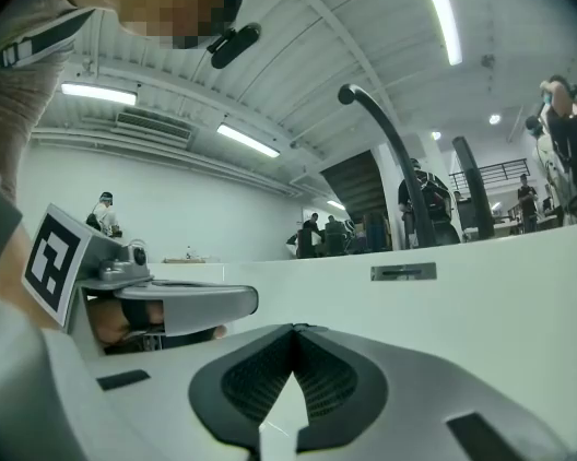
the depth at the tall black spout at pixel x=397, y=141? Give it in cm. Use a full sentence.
The tall black spout at pixel x=397, y=141 has a depth from the camera of 28.6 centimetres.
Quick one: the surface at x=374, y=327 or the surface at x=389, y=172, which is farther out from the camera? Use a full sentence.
Of the two, the surface at x=389, y=172 and the surface at x=374, y=327, the farther is the surface at x=389, y=172.
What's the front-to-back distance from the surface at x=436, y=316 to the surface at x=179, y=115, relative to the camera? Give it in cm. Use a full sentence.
Compared with the surface at x=436, y=316, the surface at x=179, y=115 is farther from the lens by 193.4 centimetres.
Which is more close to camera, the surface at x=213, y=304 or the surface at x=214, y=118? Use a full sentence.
Of the two, the surface at x=213, y=304 and the surface at x=214, y=118, the one nearest the camera is the surface at x=213, y=304.
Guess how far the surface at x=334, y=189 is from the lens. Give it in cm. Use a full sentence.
Along the camera's viewing axis, the surface at x=334, y=189 is 424.3 centimetres out.
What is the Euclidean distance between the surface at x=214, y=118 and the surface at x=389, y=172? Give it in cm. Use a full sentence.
The actual distance between the surface at x=214, y=118 and the surface at x=389, y=172 is close to 353.4 centimetres.
